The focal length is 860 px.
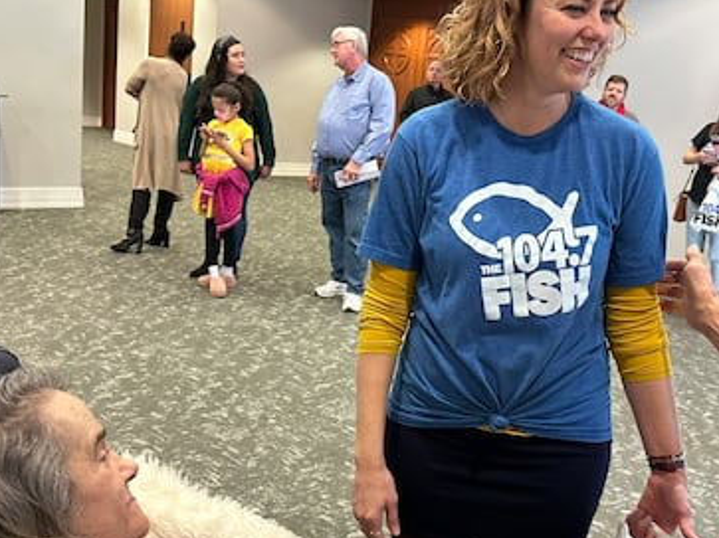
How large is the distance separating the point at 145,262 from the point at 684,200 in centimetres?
356

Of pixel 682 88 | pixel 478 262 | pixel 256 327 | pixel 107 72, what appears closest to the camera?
pixel 478 262

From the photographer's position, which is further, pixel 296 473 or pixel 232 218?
pixel 232 218

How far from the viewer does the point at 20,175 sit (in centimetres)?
707

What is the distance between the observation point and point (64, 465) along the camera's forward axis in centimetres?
96

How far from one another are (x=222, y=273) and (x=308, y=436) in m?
2.08

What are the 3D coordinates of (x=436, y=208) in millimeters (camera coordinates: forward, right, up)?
(1296, 118, 91)

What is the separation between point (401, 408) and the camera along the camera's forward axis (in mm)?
1388

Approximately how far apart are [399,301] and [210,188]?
12.1 feet

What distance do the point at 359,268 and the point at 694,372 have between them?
194 cm

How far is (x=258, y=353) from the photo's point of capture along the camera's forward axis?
4020 mm

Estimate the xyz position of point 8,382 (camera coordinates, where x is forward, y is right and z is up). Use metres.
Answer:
(1.01, -0.40, -0.13)

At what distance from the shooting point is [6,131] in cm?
696

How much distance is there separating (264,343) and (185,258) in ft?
5.70

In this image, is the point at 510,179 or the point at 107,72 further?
the point at 107,72

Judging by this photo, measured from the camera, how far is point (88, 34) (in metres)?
14.9

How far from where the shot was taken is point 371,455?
4.42 feet

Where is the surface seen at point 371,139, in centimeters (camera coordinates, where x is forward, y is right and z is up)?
(471, 7, 71)

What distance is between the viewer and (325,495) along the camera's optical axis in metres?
2.70

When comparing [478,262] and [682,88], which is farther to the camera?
[682,88]

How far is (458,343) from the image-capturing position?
1304 mm

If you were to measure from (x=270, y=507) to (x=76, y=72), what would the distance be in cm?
548

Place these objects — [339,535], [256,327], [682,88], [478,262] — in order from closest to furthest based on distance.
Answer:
[478,262], [339,535], [256,327], [682,88]
